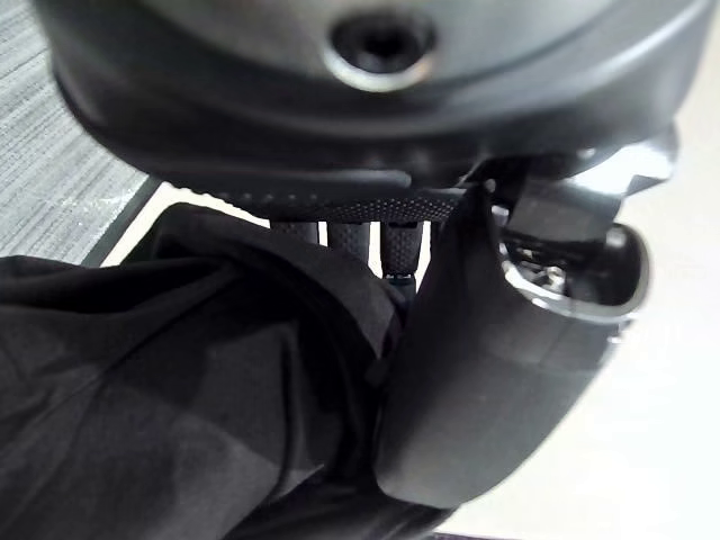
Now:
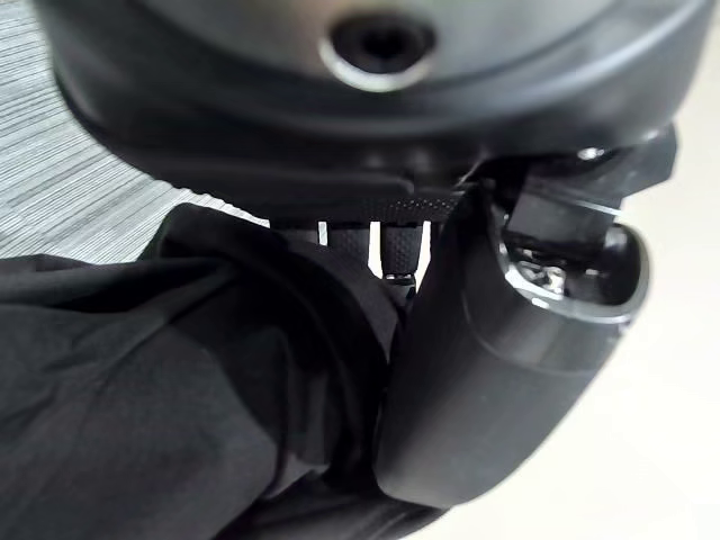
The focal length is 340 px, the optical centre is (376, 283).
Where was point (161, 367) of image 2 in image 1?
moved
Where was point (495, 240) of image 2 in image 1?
on the gripper
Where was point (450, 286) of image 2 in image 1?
on the gripper
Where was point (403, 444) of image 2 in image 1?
on the gripper
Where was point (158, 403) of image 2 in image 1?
moved
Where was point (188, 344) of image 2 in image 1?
moved
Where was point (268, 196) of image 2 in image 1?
on the gripper
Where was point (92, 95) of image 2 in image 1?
on the gripper
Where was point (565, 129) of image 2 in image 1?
on the gripper
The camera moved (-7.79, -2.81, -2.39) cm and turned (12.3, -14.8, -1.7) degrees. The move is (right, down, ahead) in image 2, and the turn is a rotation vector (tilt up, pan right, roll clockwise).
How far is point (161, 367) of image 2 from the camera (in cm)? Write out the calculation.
In image 1: it moved, so can't triangulate
Estimated depth ≈ 8.1 cm
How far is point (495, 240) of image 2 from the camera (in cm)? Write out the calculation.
In image 1: it moves with the camera, so can't triangulate
Estimated depth ≈ 5.9 cm
